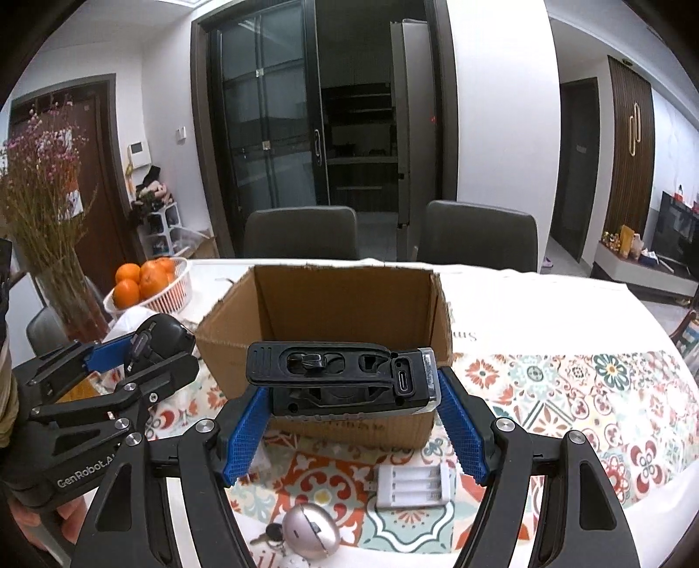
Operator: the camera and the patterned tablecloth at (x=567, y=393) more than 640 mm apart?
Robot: No.
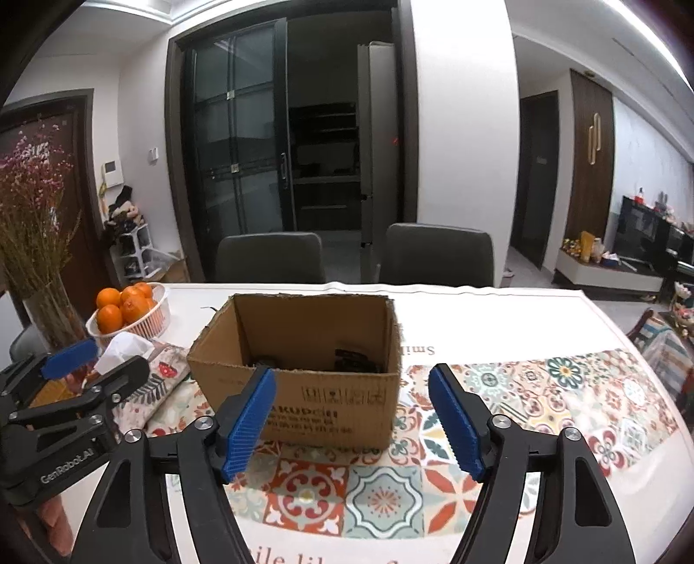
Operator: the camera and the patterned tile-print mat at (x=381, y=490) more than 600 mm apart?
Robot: No.
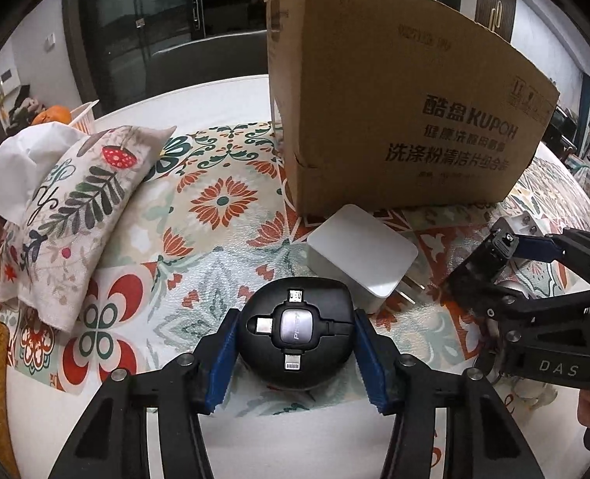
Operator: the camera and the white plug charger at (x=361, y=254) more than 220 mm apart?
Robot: No.
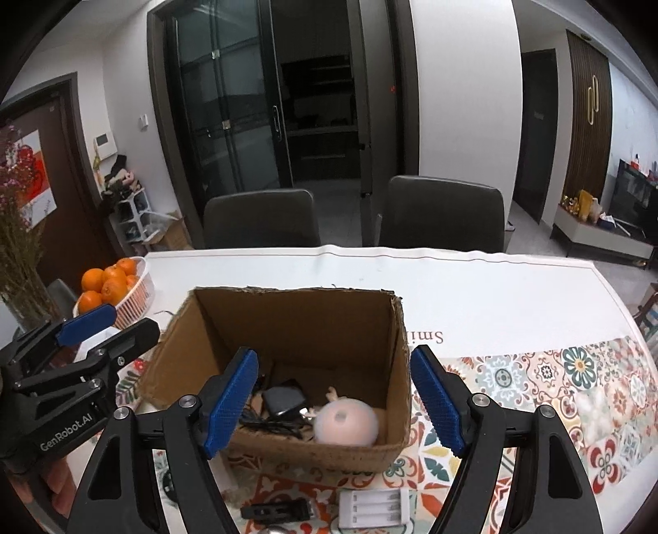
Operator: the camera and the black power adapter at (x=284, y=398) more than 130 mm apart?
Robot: Yes.
